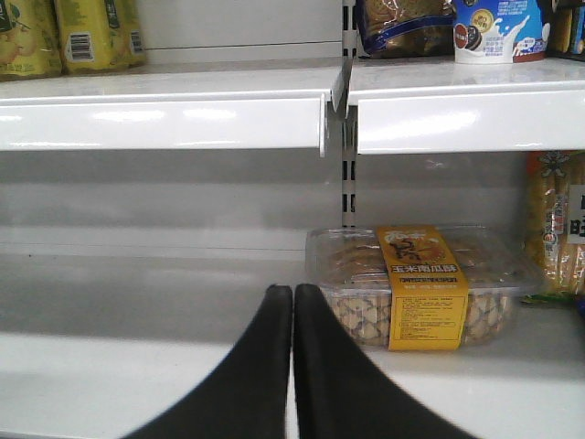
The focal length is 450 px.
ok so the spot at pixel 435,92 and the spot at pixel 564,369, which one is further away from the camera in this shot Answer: The spot at pixel 564,369
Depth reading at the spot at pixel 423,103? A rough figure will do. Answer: Roughly 23 centimetres
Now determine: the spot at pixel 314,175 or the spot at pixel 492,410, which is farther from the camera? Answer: The spot at pixel 314,175
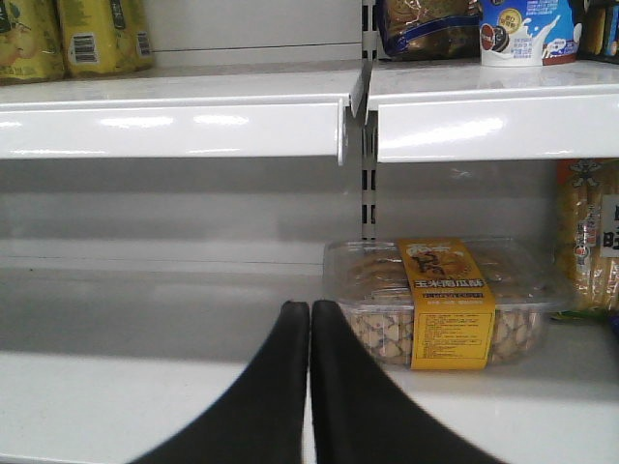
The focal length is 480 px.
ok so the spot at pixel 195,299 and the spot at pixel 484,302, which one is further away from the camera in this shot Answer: The spot at pixel 195,299
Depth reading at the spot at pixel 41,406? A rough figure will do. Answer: Roughly 47 centimetres
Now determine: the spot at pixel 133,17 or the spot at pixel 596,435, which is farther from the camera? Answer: The spot at pixel 133,17
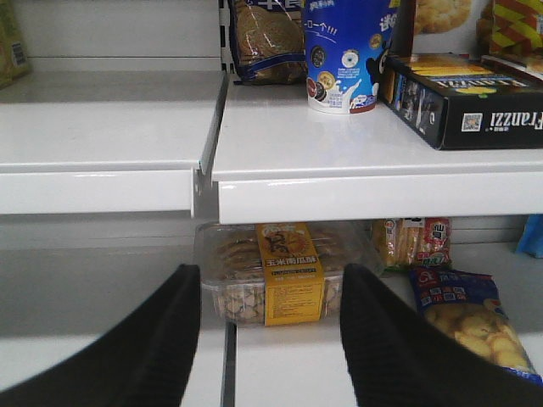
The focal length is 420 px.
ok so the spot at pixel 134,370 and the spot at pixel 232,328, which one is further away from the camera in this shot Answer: The spot at pixel 232,328
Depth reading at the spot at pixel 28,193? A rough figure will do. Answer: Roughly 29 centimetres
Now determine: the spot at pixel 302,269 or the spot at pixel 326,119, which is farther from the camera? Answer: The spot at pixel 302,269
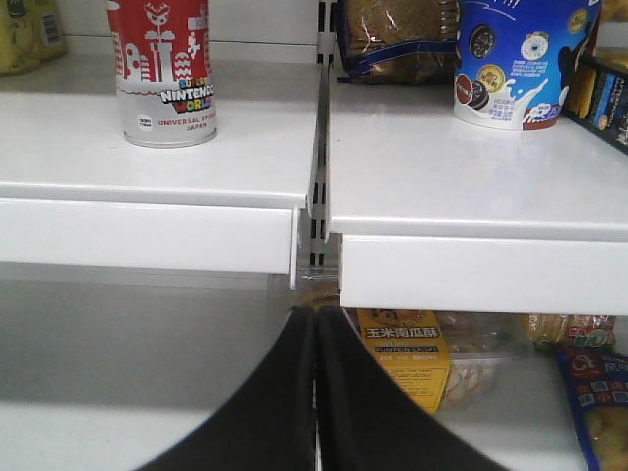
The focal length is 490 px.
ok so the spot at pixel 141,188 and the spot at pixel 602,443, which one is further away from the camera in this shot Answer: The spot at pixel 602,443
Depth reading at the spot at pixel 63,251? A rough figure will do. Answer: Roughly 22 centimetres
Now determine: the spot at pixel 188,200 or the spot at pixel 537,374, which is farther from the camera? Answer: The spot at pixel 537,374
